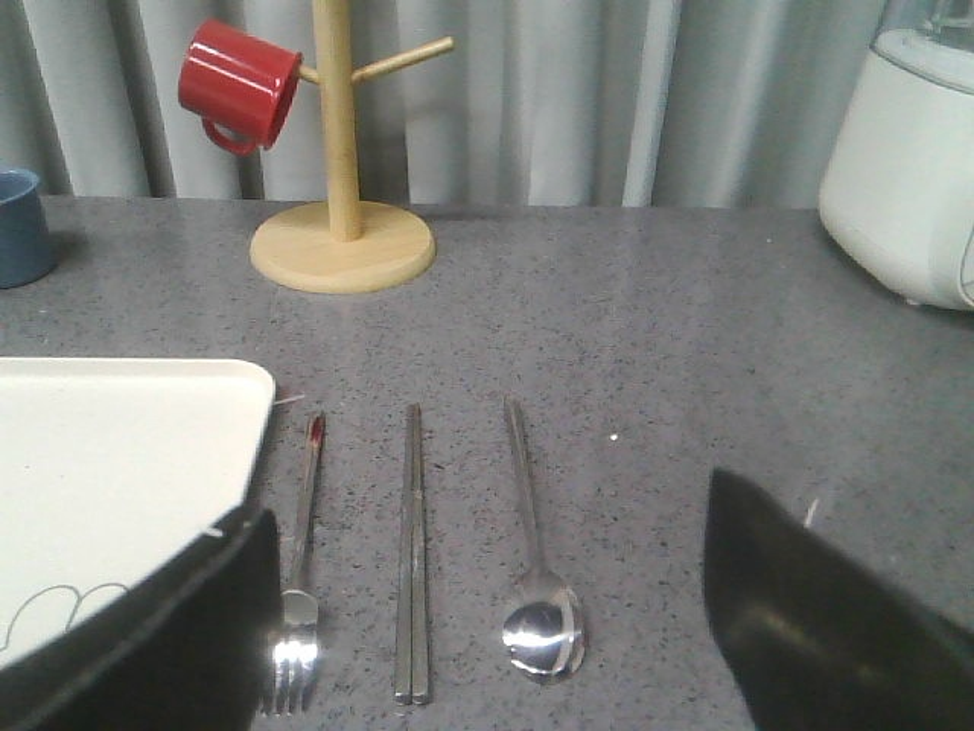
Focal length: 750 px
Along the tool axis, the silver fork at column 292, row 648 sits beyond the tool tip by 15.6 centimeters.
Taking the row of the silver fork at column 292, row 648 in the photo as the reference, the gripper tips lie above it.
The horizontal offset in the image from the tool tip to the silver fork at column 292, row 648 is 8.4 centimeters to the left.
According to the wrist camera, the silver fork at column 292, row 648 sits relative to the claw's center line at 16.0 centimeters down.
